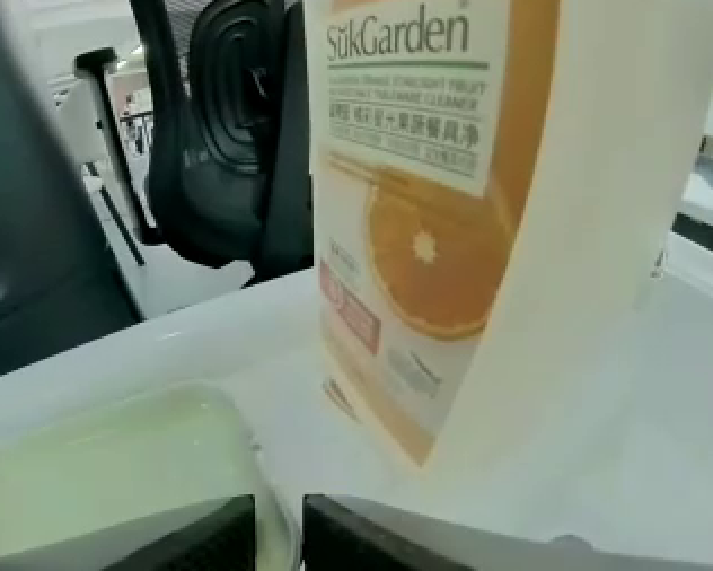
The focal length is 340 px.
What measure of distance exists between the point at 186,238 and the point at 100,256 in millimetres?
175

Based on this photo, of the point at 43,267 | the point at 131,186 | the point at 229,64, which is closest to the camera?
the point at 43,267

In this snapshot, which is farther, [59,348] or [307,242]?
[307,242]

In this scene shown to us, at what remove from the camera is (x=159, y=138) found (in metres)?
0.411

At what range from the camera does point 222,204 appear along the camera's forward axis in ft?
1.482

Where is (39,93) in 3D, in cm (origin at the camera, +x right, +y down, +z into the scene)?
(-26.3, -18.5, 20.5)

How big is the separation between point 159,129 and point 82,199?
19.9 cm

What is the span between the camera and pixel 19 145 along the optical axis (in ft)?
0.623

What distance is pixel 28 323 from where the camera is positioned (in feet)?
0.686

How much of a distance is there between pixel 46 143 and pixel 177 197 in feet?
0.719

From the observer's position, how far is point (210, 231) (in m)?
0.453

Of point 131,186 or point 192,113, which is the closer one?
point 192,113

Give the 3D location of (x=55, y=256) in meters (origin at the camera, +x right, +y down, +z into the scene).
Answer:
(-0.262, -0.035, 0.231)

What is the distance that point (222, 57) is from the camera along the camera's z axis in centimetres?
38.9

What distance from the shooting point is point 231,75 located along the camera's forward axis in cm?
40.8

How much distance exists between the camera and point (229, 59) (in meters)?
0.395

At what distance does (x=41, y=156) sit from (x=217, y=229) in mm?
255
